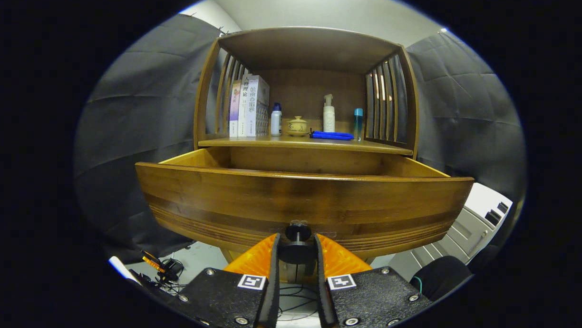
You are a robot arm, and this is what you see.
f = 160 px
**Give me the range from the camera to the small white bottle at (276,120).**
It's 52.8 centimeters away.

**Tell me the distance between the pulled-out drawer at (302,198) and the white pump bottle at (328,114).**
~48.6 centimeters

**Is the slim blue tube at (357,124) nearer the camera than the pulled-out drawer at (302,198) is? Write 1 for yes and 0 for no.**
0

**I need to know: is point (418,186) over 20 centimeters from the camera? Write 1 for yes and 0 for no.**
0

